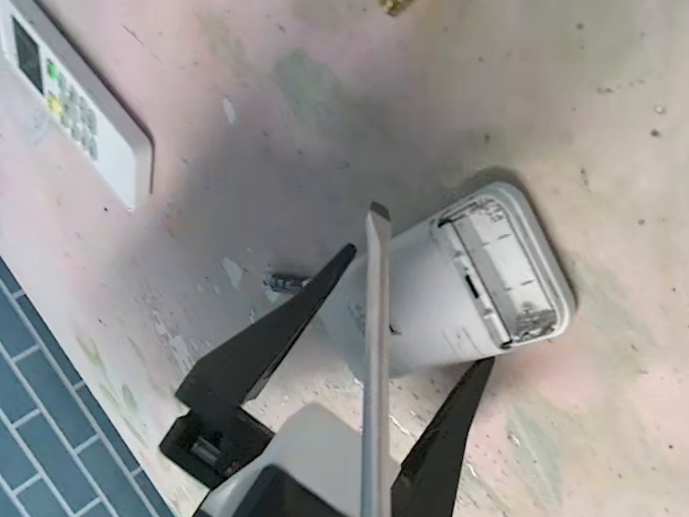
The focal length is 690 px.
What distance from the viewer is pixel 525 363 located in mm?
271

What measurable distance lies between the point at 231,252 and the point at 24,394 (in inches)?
21.98

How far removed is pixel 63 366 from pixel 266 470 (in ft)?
2.552

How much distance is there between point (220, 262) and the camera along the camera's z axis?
42.5 cm

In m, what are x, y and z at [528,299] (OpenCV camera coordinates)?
(0.066, 0.016, 0.247)

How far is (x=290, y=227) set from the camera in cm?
35.2

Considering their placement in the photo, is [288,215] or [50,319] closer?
[288,215]

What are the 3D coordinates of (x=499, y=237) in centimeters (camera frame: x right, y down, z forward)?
(5.4, -0.5, 24.5)

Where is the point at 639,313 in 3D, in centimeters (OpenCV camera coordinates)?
(9.7, 1.8, 22.5)

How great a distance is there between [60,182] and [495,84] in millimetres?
422

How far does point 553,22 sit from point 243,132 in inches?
6.82

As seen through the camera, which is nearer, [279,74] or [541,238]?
[541,238]

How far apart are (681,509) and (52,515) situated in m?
0.771

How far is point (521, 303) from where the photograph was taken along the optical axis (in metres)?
0.249

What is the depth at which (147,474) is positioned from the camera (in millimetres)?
811

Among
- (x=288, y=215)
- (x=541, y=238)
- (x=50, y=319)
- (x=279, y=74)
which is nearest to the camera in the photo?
(x=541, y=238)

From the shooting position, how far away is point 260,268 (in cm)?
39.4

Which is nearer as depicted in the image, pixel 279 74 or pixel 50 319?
pixel 279 74

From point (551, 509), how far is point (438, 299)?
0.110 m

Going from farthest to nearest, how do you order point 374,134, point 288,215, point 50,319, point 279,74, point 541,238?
point 50,319 → point 288,215 → point 279,74 → point 374,134 → point 541,238

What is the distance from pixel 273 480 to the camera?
168mm

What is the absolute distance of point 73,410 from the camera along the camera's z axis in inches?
33.69

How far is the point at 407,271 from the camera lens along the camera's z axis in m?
0.274
